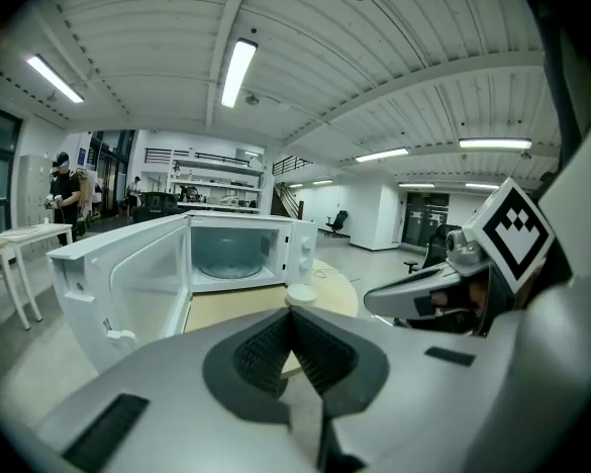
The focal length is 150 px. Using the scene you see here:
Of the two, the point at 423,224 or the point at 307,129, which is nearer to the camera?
the point at 307,129

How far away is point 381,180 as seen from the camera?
4421 millimetres

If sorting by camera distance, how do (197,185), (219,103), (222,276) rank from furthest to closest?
(197,185), (219,103), (222,276)

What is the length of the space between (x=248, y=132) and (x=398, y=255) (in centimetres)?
588.6

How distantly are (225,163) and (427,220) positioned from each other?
6662 mm

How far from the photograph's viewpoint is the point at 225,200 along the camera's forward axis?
294.7cm

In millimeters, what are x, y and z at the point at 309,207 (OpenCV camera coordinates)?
(597, -1208, 6317)

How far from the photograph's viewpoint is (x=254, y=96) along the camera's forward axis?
1551 millimetres

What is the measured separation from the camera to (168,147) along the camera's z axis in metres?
3.50

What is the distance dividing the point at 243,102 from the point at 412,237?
6747mm

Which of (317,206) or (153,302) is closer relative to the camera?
(153,302)

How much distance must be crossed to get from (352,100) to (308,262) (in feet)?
8.58

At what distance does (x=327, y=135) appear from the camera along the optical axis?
302.7 centimetres

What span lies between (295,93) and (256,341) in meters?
2.85

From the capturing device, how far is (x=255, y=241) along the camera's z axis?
0.74 meters

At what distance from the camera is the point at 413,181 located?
4.35 metres

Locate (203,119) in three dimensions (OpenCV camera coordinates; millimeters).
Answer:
(-1937, -2492, 2440)

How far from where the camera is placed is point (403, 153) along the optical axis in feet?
7.79

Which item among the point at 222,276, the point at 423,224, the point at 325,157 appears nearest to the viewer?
the point at 222,276

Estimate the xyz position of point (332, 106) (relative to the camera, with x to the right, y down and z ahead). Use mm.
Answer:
(650, -2173, 2061)

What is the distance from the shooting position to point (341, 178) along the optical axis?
17.615 ft

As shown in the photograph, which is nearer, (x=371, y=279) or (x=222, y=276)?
(x=222, y=276)

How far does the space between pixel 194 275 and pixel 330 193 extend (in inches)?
228.02
